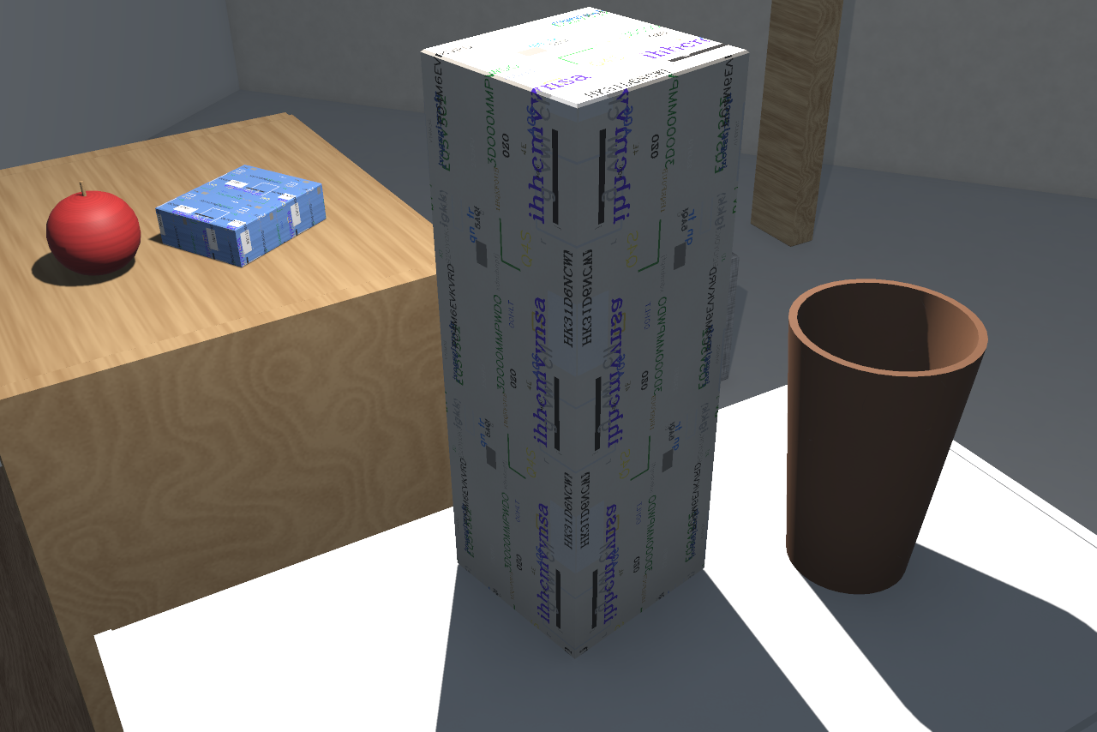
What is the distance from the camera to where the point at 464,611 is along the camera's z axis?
424mm

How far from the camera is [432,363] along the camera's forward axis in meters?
0.79

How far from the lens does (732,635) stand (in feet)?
1.35

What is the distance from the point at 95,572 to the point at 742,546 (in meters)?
0.46

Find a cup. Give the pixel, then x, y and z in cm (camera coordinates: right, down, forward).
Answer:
(871,423), at (11.0, 2.0, 37.8)

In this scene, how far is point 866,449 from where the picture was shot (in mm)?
386

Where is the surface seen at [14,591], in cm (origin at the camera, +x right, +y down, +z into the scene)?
(-64.2, 27.1, 133.6)

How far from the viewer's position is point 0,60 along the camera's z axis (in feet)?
12.31

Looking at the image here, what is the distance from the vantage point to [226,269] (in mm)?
766

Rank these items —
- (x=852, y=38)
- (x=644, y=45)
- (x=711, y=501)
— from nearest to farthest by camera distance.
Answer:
(x=644, y=45), (x=711, y=501), (x=852, y=38)

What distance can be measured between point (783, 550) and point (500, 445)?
0.14m

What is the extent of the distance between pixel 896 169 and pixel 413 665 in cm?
404.4

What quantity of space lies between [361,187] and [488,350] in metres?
0.55

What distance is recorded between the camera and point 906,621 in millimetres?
418

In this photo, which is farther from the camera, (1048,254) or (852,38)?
(852,38)

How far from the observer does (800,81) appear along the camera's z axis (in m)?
3.36

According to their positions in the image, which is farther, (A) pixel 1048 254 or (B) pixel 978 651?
(A) pixel 1048 254

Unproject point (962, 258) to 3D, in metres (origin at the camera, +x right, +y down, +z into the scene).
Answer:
(1.320, -0.343, 3.542)
